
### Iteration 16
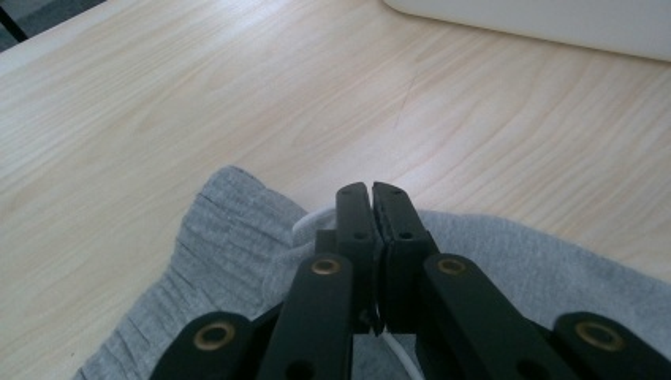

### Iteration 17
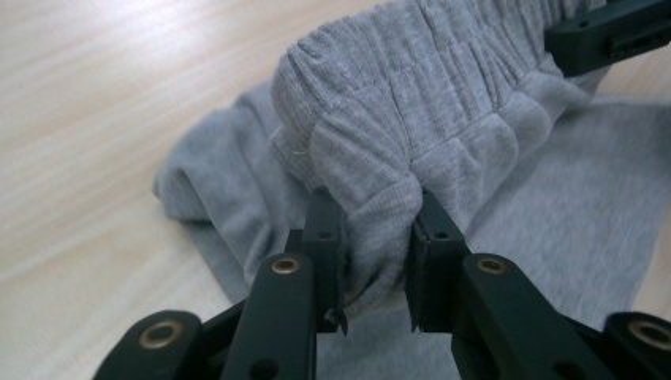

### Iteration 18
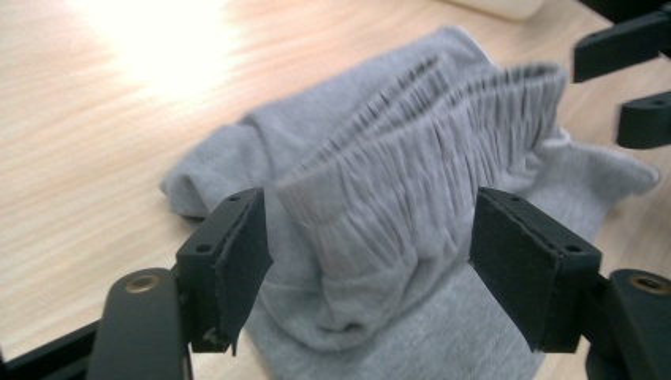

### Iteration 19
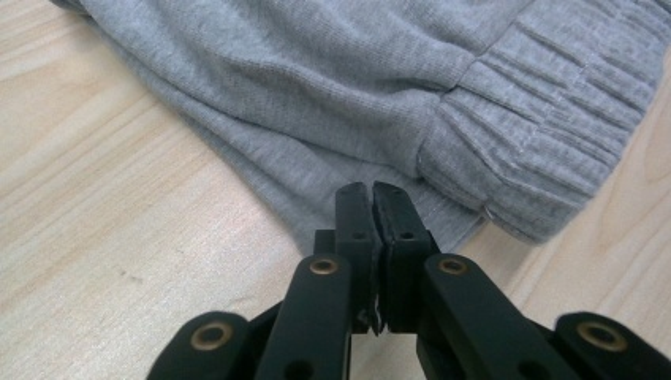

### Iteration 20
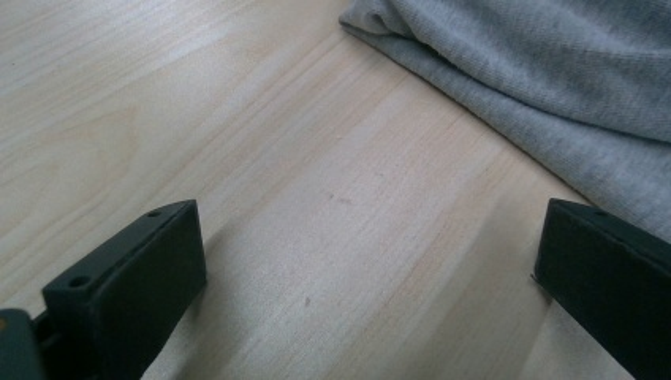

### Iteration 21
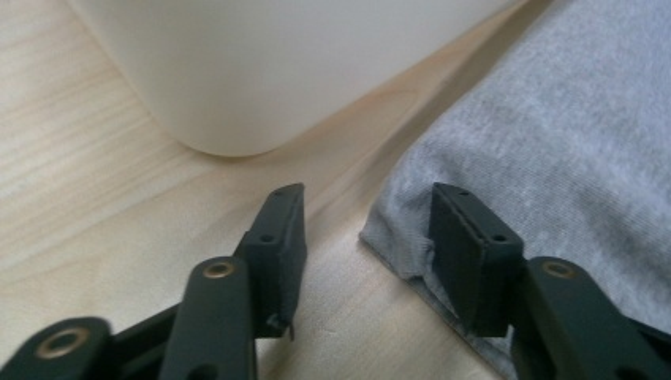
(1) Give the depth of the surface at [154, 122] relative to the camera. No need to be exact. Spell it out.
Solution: Five inches
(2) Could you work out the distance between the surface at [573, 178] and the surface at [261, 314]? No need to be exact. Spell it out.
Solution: Five inches
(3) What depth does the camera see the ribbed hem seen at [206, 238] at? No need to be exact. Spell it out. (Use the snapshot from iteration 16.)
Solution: Seven inches
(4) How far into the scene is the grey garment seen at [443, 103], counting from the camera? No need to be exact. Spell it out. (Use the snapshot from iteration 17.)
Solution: Four inches
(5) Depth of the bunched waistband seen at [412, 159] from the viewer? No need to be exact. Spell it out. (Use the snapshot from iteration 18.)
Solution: Six inches
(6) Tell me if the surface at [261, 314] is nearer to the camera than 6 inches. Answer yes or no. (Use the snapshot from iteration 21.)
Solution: Yes
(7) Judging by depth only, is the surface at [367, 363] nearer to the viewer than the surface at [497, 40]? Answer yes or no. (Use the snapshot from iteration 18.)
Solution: Yes
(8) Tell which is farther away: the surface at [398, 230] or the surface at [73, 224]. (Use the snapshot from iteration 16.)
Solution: The surface at [73, 224]
